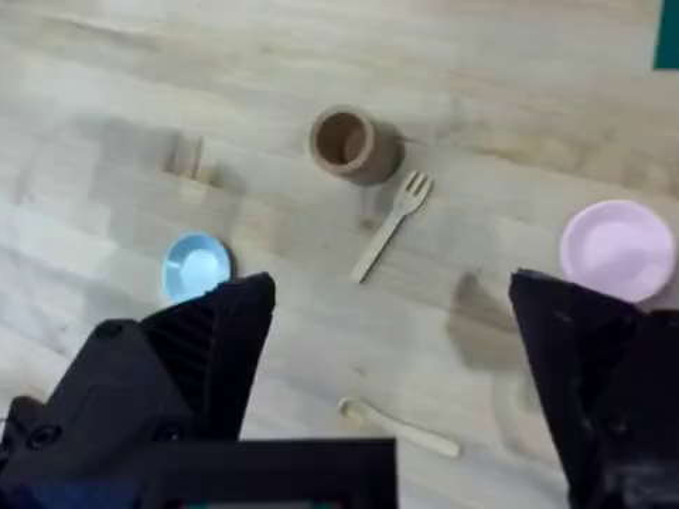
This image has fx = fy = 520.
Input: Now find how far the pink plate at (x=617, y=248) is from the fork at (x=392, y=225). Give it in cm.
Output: 18.3 centimetres.
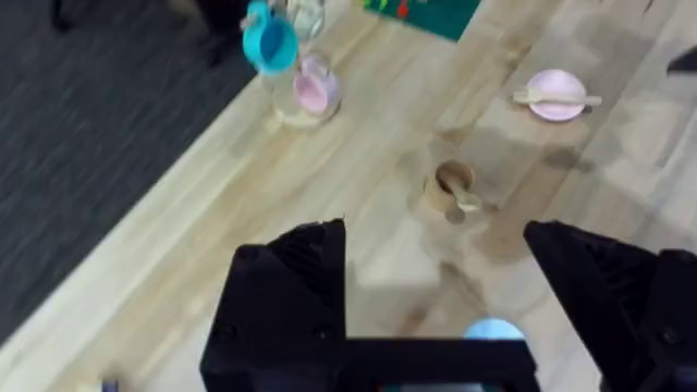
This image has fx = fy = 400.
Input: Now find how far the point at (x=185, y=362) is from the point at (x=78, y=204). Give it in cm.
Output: 124.3 centimetres.
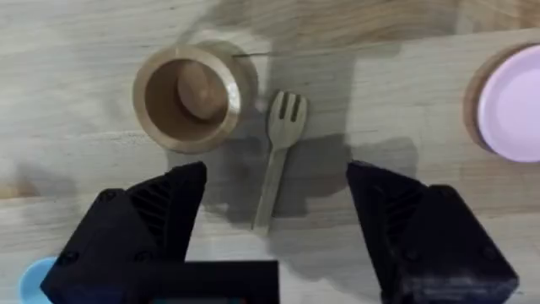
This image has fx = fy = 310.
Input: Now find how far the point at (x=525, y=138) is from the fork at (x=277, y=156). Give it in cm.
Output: 17.7 centimetres.
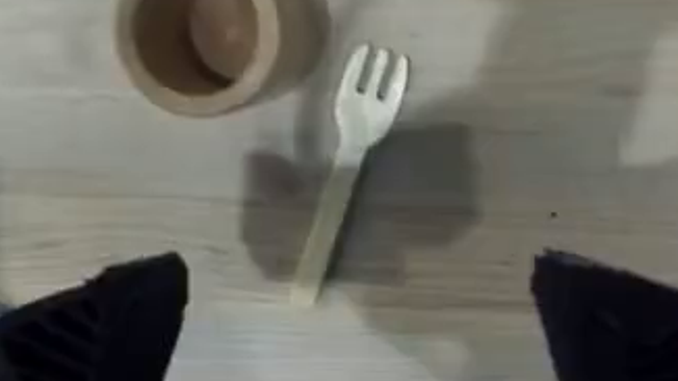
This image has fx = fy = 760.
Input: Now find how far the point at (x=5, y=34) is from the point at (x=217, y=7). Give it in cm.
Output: 9.9 centimetres.
